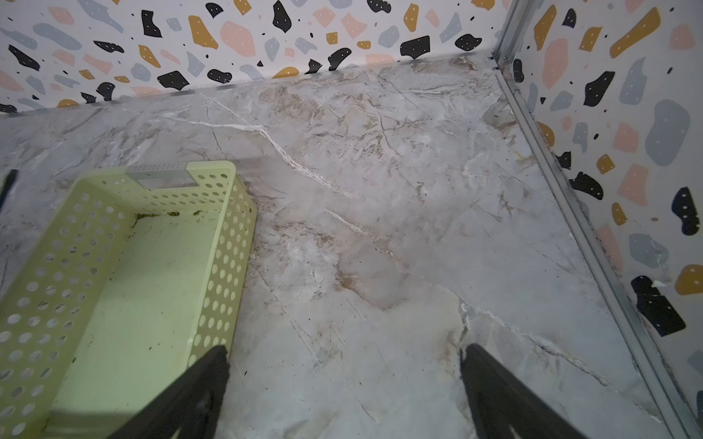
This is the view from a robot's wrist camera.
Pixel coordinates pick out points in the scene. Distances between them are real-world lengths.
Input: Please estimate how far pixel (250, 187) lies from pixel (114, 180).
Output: 162mm
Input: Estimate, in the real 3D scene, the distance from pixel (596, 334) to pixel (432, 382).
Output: 170mm
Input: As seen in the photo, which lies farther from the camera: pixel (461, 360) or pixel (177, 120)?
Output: Pixel (177, 120)
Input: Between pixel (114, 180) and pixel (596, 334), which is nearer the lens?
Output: Pixel (596, 334)
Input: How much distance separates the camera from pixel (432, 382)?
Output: 244mm
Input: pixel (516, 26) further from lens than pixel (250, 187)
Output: Yes
